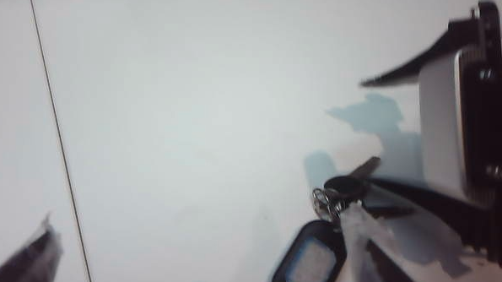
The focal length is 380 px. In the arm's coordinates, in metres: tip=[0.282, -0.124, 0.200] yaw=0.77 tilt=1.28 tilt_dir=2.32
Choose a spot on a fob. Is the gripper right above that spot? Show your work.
Fob: at (310, 268)
Going straight down, the gripper lands: below the picture
Error right in the picture ≈ 0.069 m
Error up in the picture ≈ 0.053 m
Picture right, in the arm's axes = (cos(yaw), sin(yaw)) = (cos(0.77), sin(0.77)) = (0.718, 0.696)
Picture up, in the arm's axes = (-sin(yaw), cos(yaw)) = (-0.696, 0.718)
Move = error right × picture right + error up × picture up = 0.069 × (0.718, 0.696) + 0.053 × (-0.696, 0.718) = (0.013, 0.086) m
New position = tip + move = (0.282, -0.124) + (0.013, 0.086) = (0.295, -0.038) m
Length of the move = √(0.013² + 0.086²) = 0.087 m
Lined up (within 0.02 m)? 0.087 ≥ 0.02, so no
